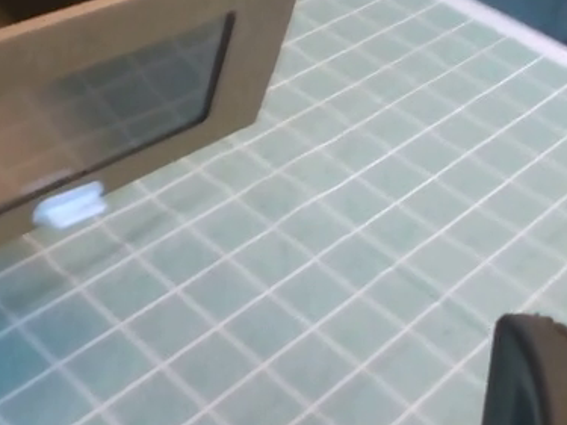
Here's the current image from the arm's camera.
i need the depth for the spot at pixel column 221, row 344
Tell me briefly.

The depth is 574 mm.

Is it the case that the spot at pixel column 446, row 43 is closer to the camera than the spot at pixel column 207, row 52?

No.

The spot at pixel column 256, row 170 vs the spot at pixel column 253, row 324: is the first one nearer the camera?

No.

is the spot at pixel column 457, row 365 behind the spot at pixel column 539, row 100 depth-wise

No.

